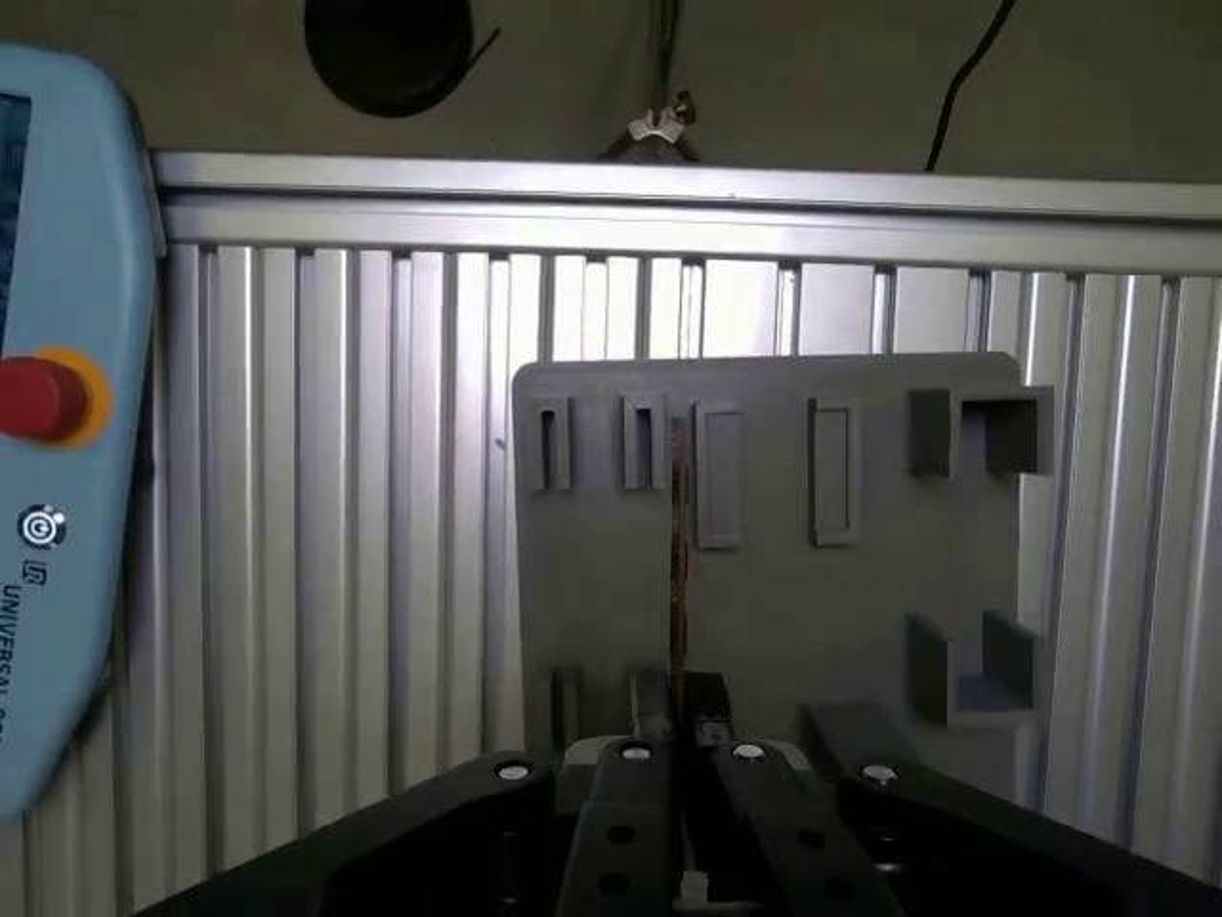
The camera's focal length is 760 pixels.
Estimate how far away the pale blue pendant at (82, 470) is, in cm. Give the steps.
Real size: about 25.1 cm
Opposite edges: (82, 60), (82, 725)
Size in the image = 725 - 60 = 665 px
Depth = focal length * real size / size in the image = 760 * 25.1 / 665 = 28.7 cm
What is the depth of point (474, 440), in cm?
31.3
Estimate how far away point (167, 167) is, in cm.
30.0
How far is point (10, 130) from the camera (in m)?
0.27
